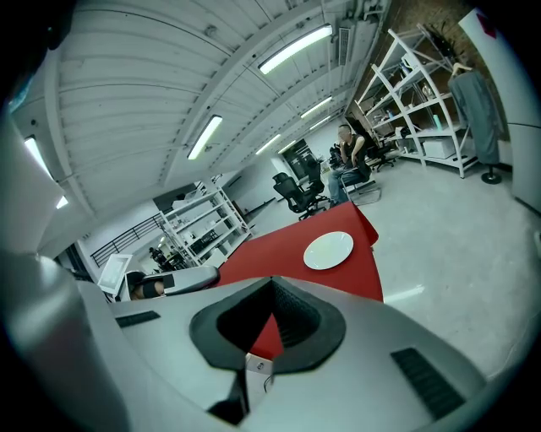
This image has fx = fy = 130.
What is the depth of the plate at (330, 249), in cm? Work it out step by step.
Actual span ≈ 13.3 cm
Opposite edges: (304, 263), (352, 239)
Apparent span = √((352 - 304)² + (263 - 239)²) = 54 px
Depth = focal length · actual span / apparent span = 130 · 13.3 / 54 = 32.0 cm
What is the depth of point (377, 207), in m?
1.371
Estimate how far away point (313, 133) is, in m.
3.986
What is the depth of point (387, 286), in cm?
61.8
